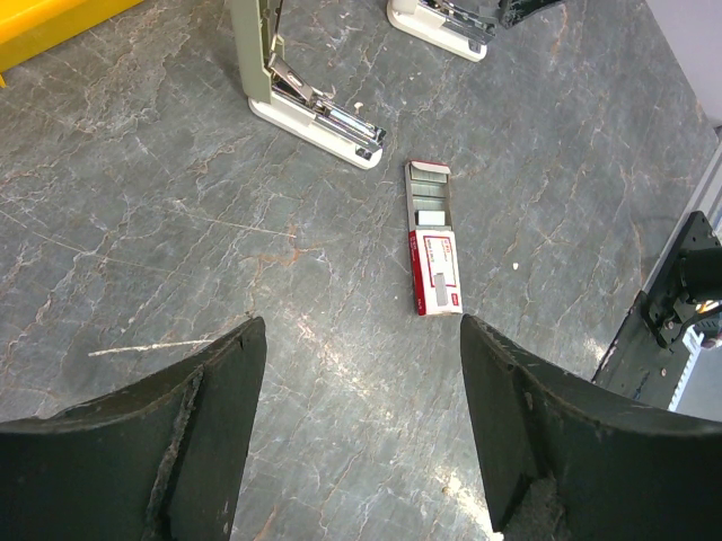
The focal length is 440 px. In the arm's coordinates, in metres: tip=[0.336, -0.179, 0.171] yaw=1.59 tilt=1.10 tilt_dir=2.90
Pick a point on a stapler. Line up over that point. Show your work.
Stapler: at (282, 98)
Where the gripper would land: (255, 339)
Gap right in the image ≈ 0.005 m
Gap up in the image ≈ 0.157 m
Image right, in the arm's axes = (cos(yaw), sin(yaw)) = (cos(1.59), sin(1.59)) = (-0.019, 1.000)
Image up, in the arm's axes = (-sin(yaw), cos(yaw)) = (-1.000, -0.019)
Move = gap right × image right + gap up × image up = 0.005 × (-0.019, 1.000) + 0.157 × (-1.000, -0.019) = (-0.157, 0.002) m
Target = tip + move = (0.336, -0.179) + (-0.157, 0.002) = (0.179, -0.177) m
Length of the move = √((-0.157)² + 0.002²) = 0.157 m
Lined up before the move (within 0.02 m)? 0.157 ≥ 0.02, so no
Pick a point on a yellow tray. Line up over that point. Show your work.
Yellow tray: at (34, 25)
Where the gripper would land: (255, 339)
Gap right in the image ≈ -0.124 m
Gap up in the image ≈ 0.147 m
Image right, in the arm's axes = (cos(yaw), sin(yaw)) = (cos(1.59), sin(1.59)) = (-0.019, 1.000)
Image up, in the arm's axes = (-sin(yaw), cos(yaw)) = (-1.000, -0.019)
Move = gap right × image right + gap up × image up = -0.124 × (-0.019, 1.000) + 0.147 × (-1.000, -0.019) = (-0.145, -0.127) m
Target = tip + move = (0.336, -0.179) + (-0.145, -0.127) = (0.191, -0.306) m
Length of the move = √((-0.145)² + (-0.127)²) = 0.193 m
Lined up before the move (within 0.02 m)? 0.193 ≥ 0.02, so no
